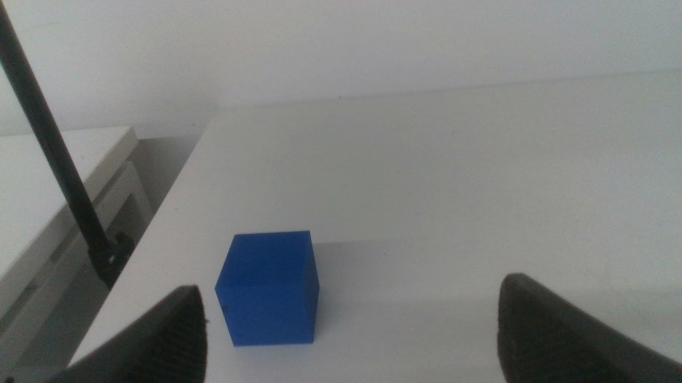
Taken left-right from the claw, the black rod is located 24.8 cm left.
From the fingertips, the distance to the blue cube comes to 14.0 cm.
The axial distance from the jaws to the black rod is 27.2 cm.
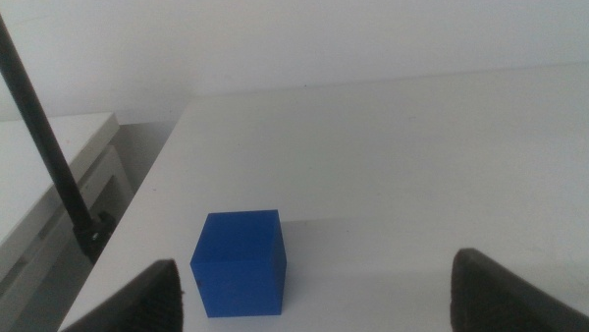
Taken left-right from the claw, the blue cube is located 4.2 cm left.
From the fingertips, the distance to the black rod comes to 37.0 cm.
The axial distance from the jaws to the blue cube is 11.8 cm.
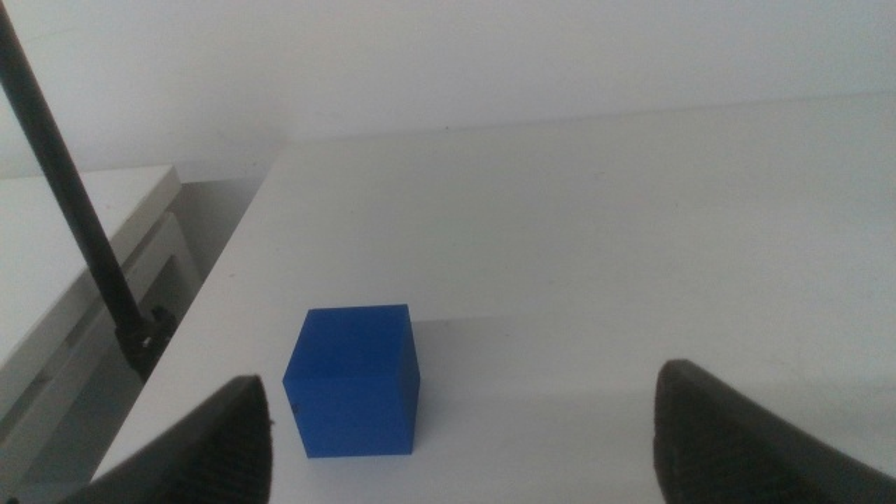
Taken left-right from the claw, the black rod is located 24.8 cm left.
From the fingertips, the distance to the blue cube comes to 14.0 cm.
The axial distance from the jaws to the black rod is 27.1 cm.
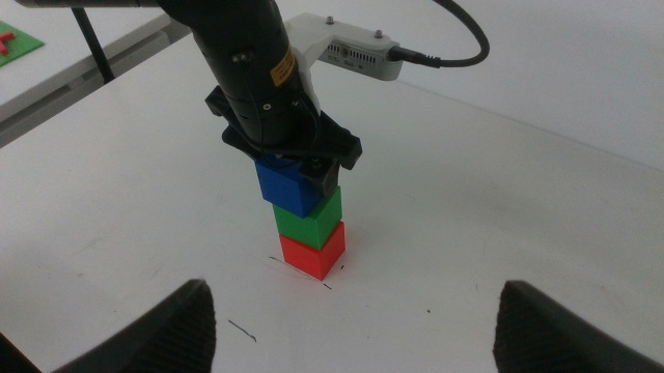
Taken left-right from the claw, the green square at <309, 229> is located 3.0 cm left.
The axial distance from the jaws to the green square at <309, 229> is 31.4 cm.
